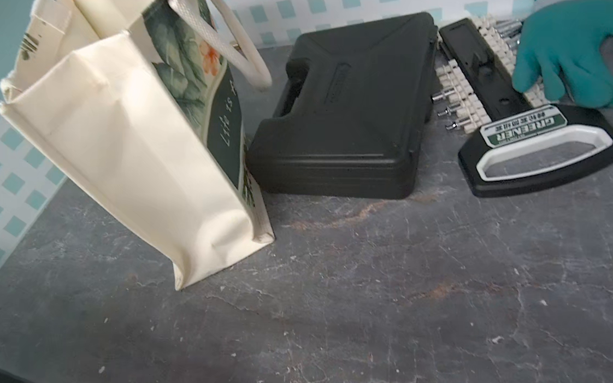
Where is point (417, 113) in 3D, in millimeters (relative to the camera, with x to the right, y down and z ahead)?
(116, -75, 402)

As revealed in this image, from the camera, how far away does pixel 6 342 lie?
0.48 metres

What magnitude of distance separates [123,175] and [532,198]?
0.38m

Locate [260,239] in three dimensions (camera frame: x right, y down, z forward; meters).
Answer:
(-0.055, 0.052, 0.424)

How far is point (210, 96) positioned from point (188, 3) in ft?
0.30

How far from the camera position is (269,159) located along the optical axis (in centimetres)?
42.1

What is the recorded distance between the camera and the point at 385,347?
32.2 cm

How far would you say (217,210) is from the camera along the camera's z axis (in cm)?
38.9

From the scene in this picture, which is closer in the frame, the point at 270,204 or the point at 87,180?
the point at 87,180

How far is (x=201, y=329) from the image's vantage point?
1.280 ft

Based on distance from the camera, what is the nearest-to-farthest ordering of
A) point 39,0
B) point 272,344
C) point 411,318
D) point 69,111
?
point 69,111
point 411,318
point 272,344
point 39,0

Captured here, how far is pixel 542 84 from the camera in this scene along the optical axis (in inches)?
16.60

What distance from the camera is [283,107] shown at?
0.50 meters

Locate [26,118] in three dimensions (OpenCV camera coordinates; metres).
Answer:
(-0.202, -0.048, 0.253)

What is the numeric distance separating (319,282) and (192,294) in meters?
0.16

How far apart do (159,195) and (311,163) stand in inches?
6.30

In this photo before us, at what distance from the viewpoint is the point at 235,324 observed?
0.38 m

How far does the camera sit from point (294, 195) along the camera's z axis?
18.18 inches

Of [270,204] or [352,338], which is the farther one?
[270,204]

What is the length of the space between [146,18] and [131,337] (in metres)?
0.33

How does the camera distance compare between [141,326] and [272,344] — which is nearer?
[272,344]

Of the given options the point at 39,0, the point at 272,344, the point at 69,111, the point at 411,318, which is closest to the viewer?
the point at 69,111

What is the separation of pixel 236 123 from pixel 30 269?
42.5cm
